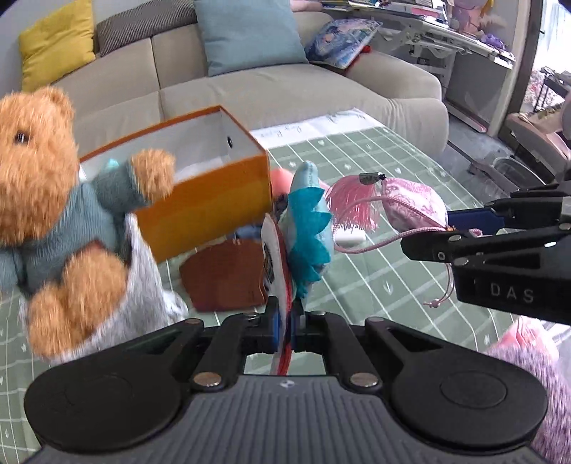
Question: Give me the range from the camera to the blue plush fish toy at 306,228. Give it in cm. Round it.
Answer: 12 centimetres

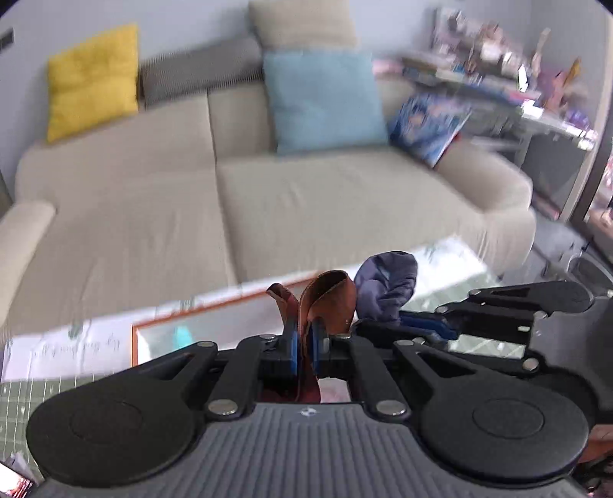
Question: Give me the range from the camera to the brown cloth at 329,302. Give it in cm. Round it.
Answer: 14 centimetres

